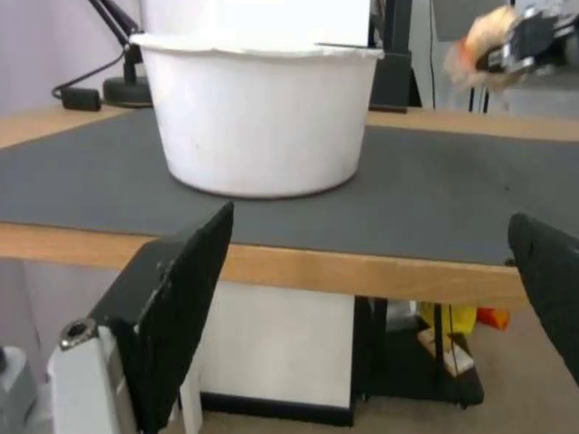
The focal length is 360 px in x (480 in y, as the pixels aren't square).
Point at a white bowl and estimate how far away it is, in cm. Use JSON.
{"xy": [259, 122], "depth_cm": 28.3}
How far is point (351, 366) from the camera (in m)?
1.110
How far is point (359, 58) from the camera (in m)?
0.304
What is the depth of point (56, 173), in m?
0.340
